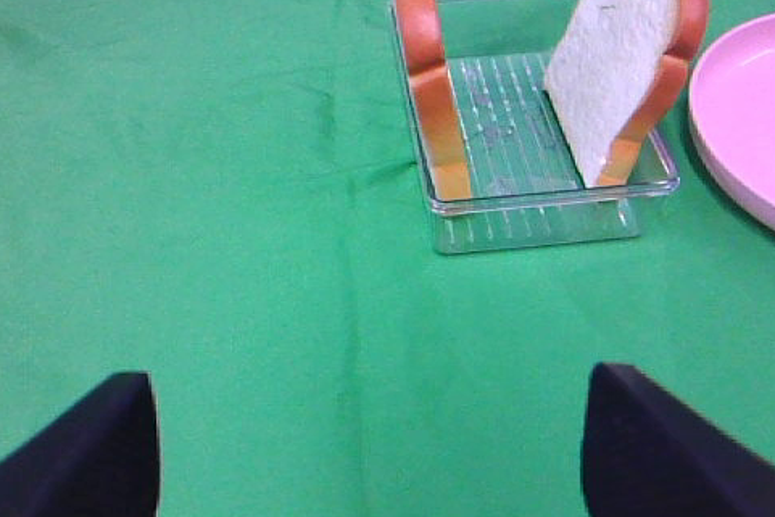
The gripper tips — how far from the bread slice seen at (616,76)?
approx. 36.0cm
